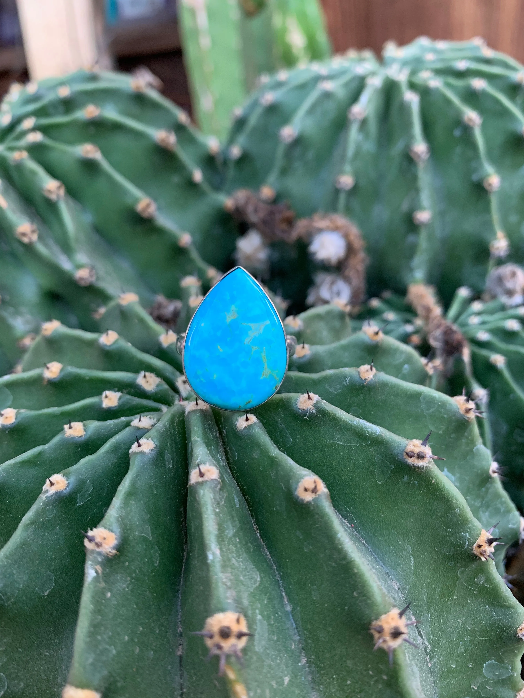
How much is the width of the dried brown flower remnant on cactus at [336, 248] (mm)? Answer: 12 mm
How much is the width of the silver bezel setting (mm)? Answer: 16 mm
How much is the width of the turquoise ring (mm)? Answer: 18 mm
